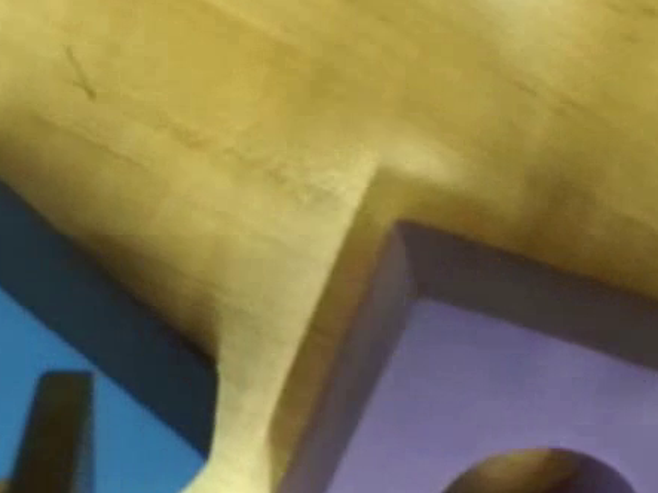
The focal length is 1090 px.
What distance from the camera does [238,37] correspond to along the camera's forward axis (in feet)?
0.69

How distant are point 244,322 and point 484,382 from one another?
62 millimetres

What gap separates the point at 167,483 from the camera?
0.654ft

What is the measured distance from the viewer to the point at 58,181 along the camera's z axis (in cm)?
21.9

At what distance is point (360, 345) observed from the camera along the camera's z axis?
0.704 ft

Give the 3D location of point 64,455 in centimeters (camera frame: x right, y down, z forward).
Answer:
(-3.1, 2.5, 12.6)

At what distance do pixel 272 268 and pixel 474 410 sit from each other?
0.187ft

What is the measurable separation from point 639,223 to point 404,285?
0.184 ft

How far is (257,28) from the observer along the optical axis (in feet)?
0.69

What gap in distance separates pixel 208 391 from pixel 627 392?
8.0 cm

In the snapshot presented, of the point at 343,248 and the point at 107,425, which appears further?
the point at 343,248

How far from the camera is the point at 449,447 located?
0.629ft

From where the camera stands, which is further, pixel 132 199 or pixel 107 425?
pixel 132 199

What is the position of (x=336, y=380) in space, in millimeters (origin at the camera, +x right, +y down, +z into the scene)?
(1, 28, 224)

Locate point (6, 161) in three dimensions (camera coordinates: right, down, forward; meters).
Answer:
(-0.066, -0.018, 0.218)

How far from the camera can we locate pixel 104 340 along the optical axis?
0.20 m

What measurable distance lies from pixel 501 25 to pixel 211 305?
0.08m

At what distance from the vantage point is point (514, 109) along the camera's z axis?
217 mm

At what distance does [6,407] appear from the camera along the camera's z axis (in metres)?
0.19

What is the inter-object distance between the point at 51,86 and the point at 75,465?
0.11m
